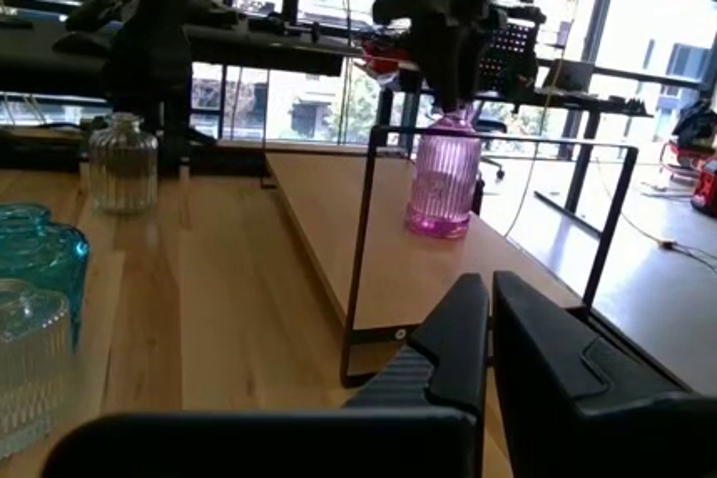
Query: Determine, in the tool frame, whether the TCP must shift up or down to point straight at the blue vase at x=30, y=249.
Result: Down.
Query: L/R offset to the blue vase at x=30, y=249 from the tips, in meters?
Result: 0.244 meters left.
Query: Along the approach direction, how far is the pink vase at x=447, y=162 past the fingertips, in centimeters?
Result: 39.1 centimeters.
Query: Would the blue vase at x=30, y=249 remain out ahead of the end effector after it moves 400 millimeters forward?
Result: No.
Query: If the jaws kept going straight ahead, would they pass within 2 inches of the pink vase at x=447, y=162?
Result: No.
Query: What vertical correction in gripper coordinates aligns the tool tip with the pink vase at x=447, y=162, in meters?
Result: 0.087 meters down.
